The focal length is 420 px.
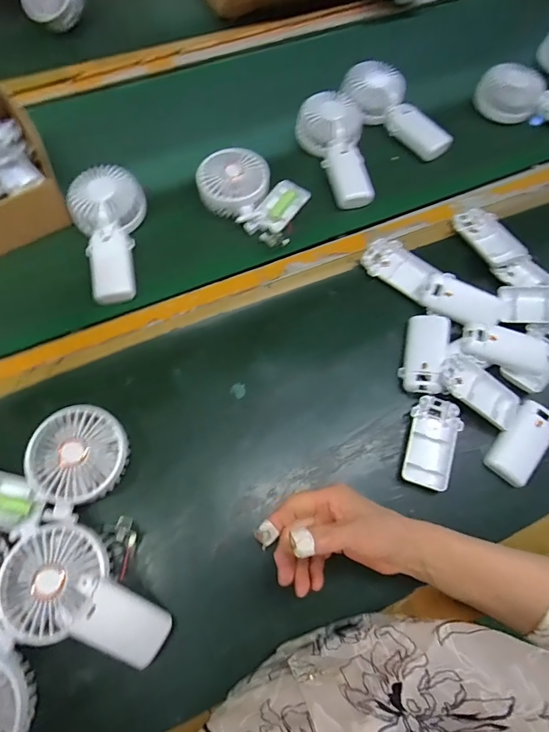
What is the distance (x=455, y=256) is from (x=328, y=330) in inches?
8.67

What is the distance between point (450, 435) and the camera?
1.458ft

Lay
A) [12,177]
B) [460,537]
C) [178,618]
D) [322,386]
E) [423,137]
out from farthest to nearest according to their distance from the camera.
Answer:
[423,137], [12,177], [322,386], [178,618], [460,537]

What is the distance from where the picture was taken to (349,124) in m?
0.59

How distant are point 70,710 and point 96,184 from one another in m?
0.54

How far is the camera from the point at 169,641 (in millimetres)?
376

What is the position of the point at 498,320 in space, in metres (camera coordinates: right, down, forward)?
(0.273, -0.056, 0.507)

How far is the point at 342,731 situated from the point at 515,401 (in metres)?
0.36

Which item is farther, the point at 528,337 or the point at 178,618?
the point at 528,337

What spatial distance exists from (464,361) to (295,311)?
7.70 inches

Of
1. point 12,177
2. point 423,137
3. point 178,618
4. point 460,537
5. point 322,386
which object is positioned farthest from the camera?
point 423,137

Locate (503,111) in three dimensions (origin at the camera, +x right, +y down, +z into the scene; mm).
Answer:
(365, -407, 665)

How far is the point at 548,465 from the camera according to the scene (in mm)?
452

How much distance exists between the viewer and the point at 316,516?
1.166 ft

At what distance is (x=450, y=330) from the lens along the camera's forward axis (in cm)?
48.5

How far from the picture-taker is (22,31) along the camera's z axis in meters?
0.74

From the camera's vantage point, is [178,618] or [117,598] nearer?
[117,598]

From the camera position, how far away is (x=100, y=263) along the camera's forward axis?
0.49 m

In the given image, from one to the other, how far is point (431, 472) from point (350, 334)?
0.576 feet

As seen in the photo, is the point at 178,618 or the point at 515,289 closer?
the point at 178,618

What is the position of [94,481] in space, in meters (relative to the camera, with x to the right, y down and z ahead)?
(-0.165, 0.106, 0.382)

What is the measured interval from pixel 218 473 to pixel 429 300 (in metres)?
0.32

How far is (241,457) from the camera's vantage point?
17.59 inches
